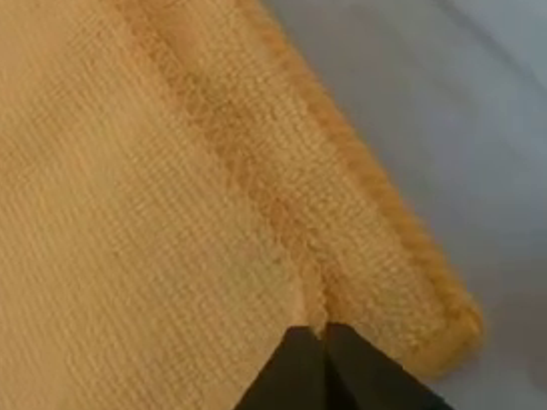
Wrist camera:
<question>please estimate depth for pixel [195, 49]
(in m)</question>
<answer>0.129 m</answer>
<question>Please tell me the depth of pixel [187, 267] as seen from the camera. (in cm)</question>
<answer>11.9 cm</answer>
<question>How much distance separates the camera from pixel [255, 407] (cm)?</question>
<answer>7.3 cm</answer>
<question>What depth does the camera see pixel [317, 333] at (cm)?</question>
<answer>11.0 cm</answer>
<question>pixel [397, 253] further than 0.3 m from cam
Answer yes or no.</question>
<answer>No</answer>
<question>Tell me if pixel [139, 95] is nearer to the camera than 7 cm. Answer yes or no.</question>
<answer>No</answer>
